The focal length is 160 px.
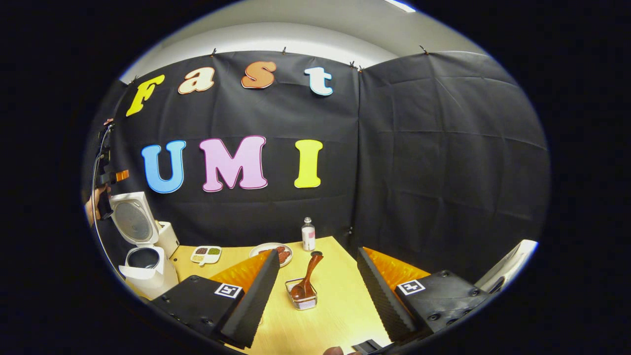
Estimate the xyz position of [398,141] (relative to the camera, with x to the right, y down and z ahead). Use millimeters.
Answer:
(480, -267, 814)

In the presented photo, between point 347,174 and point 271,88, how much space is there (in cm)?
77.4

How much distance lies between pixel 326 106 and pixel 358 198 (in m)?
0.718

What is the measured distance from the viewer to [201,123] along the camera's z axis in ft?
2.002

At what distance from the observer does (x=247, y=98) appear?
2.272 ft

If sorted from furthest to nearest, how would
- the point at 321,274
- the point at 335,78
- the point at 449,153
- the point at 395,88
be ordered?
the point at 335,78 → the point at 395,88 → the point at 449,153 → the point at 321,274

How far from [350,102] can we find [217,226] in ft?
4.082

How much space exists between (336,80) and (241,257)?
135.7cm

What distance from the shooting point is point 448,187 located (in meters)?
0.576

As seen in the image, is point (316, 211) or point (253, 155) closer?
point (253, 155)

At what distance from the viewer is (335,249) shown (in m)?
0.674

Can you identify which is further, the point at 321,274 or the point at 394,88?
the point at 394,88

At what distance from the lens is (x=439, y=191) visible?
24.31 inches

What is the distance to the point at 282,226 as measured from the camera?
2.820 feet

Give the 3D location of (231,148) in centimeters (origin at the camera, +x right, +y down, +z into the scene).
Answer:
(-43.6, -18.8, 70.4)

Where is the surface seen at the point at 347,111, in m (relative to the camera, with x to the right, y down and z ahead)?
(0.213, -0.543, 0.972)

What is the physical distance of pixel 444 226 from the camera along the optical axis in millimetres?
570

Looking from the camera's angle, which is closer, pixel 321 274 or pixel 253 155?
pixel 321 274

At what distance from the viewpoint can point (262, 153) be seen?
77.5 cm

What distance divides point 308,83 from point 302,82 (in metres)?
0.041

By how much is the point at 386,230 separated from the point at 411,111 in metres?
0.831

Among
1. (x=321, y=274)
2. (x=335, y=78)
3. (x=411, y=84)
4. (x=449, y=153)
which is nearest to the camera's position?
(x=321, y=274)

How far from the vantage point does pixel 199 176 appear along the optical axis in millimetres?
651
